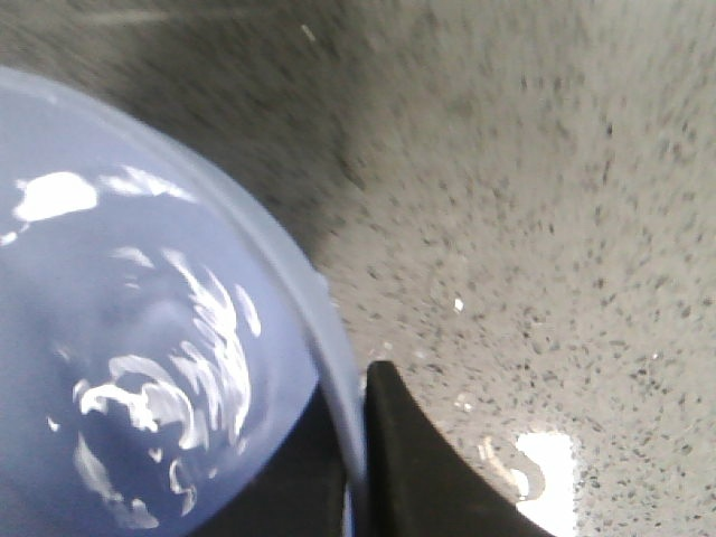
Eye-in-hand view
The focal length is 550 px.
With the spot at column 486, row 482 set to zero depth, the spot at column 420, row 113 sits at 100 mm.
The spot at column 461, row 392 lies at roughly 183 mm from the camera.
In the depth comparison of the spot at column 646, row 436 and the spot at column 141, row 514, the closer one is the spot at column 141, row 514.
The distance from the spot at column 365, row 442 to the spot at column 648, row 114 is 136 mm.
